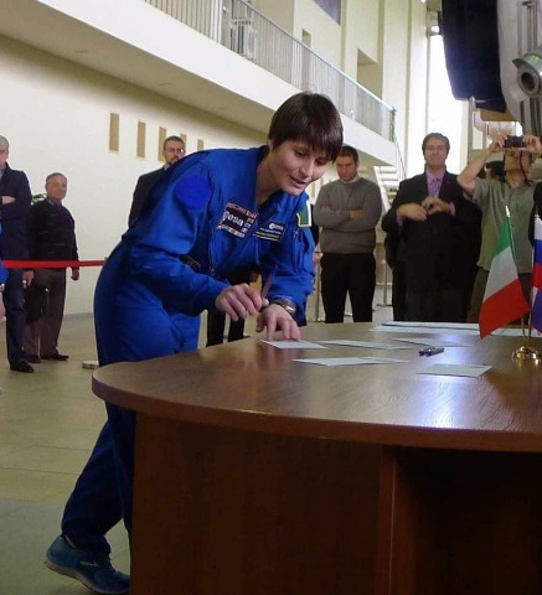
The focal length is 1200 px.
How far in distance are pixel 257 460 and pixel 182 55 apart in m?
14.7

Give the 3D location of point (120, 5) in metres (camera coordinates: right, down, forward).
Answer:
(-1.77, -3.45, 13.93)

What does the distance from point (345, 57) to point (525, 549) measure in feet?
87.3

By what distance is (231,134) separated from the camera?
2322 cm

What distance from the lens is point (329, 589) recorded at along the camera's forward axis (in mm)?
2052

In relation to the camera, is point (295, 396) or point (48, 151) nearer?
point (295, 396)

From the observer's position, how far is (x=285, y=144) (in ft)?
9.57

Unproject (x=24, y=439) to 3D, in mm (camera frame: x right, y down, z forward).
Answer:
(-1225, 704, 5907)

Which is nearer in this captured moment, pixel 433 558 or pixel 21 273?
pixel 433 558

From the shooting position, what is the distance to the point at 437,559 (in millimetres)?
2165

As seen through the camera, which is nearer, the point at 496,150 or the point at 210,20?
the point at 496,150

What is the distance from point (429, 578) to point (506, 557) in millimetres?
188

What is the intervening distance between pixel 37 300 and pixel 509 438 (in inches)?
329

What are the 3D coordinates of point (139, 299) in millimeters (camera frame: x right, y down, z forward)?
(-335, 4, 3033)

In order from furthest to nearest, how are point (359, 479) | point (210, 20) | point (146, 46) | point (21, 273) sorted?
point (210, 20) > point (146, 46) > point (21, 273) > point (359, 479)

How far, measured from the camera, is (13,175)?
366 inches

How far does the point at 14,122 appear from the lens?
14260 mm

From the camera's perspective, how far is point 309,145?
289cm

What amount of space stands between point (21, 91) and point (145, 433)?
12.9 m

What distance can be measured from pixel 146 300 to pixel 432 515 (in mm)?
1179

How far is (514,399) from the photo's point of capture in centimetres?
213

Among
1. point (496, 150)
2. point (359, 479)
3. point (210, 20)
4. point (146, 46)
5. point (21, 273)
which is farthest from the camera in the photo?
point (210, 20)

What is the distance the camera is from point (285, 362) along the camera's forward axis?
2648mm
